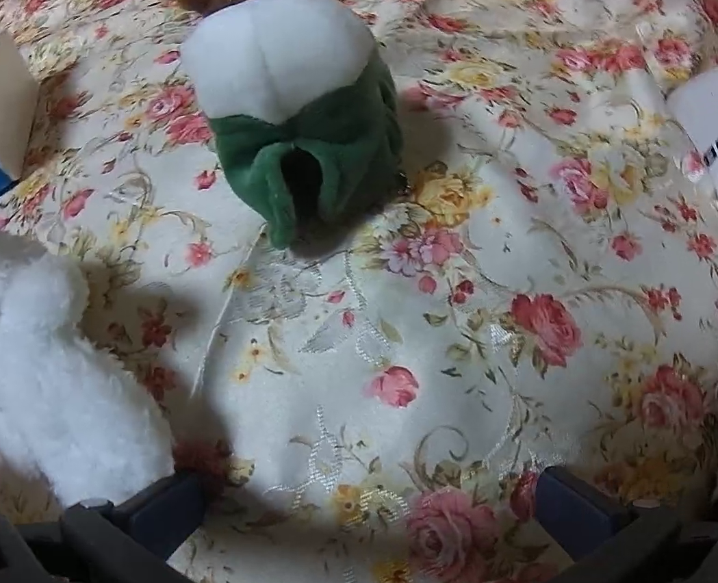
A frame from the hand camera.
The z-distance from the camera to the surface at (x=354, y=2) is 10in.
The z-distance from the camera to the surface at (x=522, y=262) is 6in.
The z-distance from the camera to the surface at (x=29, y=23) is 12in.
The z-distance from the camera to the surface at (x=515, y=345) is 6in.
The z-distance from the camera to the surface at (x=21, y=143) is 8in.
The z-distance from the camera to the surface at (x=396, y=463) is 5in.
